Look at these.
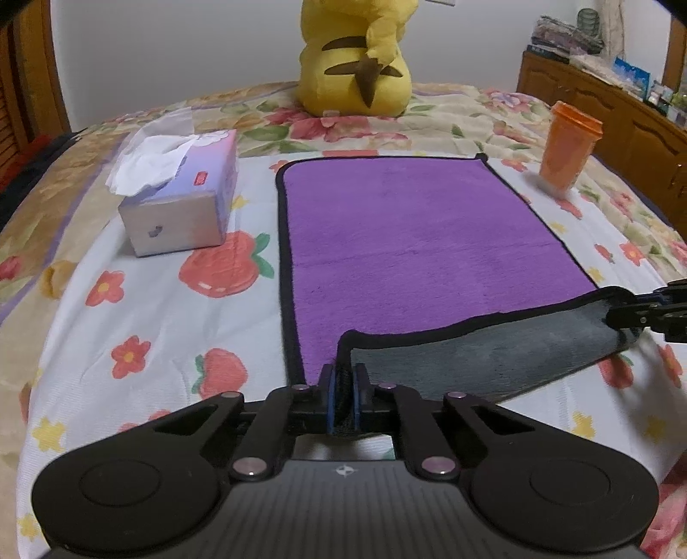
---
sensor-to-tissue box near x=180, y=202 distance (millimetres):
221
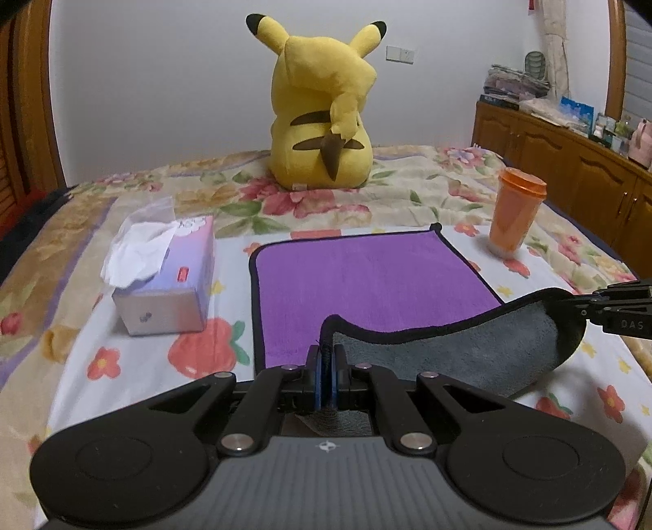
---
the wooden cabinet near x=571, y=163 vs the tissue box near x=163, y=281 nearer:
tissue box
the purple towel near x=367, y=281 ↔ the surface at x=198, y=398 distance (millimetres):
289
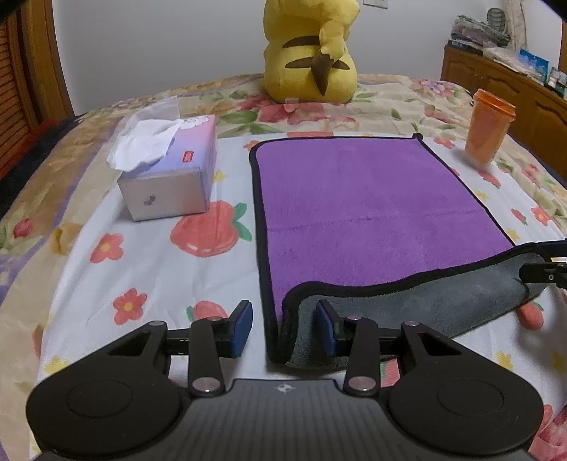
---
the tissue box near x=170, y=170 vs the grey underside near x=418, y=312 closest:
grey underside
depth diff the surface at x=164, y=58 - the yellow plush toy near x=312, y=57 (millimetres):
641
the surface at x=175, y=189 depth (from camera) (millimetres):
236
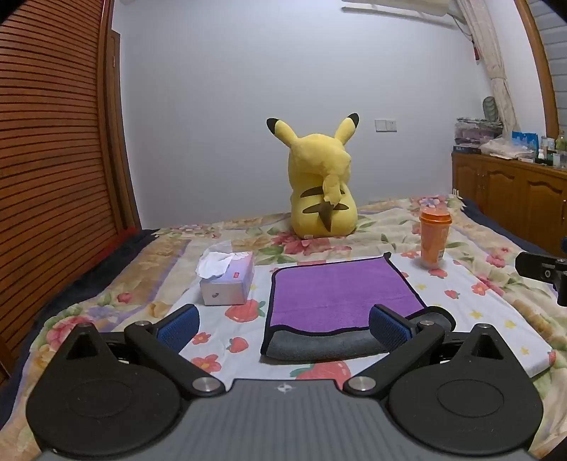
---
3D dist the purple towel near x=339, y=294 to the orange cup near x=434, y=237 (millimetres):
264
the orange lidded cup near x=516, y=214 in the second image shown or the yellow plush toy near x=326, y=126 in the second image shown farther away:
yellow plush toy
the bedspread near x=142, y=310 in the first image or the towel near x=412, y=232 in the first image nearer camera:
bedspread
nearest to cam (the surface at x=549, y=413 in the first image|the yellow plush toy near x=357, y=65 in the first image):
surface at x=549, y=413 in the first image
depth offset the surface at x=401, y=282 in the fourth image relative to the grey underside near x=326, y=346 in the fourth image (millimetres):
165
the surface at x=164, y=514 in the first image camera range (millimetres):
40
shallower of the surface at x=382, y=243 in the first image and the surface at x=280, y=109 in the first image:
surface at x=382, y=243 in the first image
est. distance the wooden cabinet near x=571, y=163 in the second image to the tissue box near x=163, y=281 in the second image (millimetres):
1603
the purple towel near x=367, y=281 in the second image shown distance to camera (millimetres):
356
